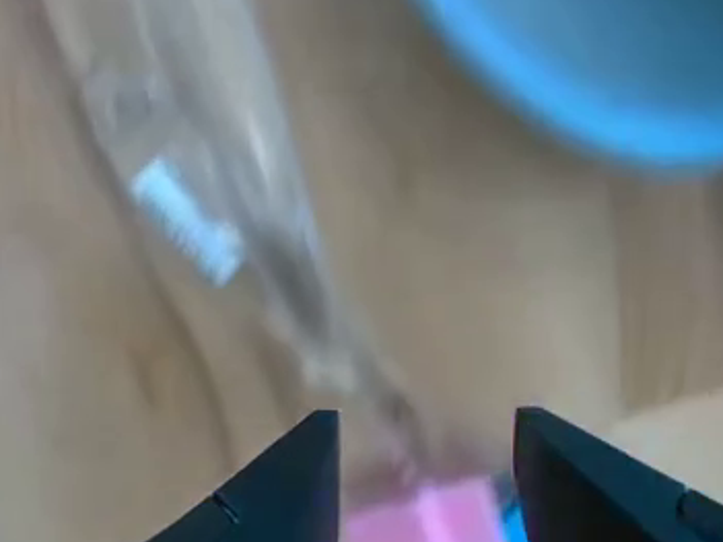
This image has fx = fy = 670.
Does the grey spoon near 260,165 lie to the right of the claw here? True or false?
false
Does 16 mm of forward motion overshoot the grey spoon near 260,165, in terms of where the gripper's fingertips end up? True or false?
false
